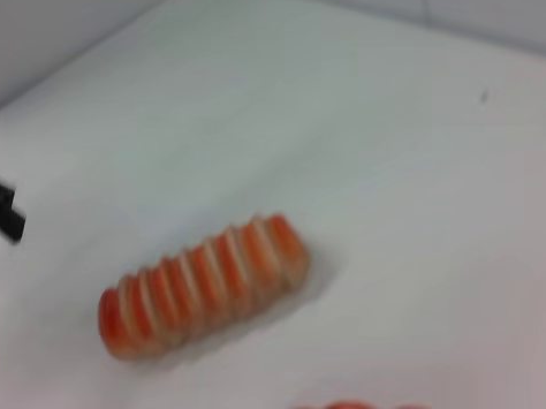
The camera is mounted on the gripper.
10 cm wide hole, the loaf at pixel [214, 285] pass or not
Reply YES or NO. YES.
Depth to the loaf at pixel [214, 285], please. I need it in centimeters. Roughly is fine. 50 cm.
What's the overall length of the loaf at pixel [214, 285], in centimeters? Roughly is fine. 16 cm.
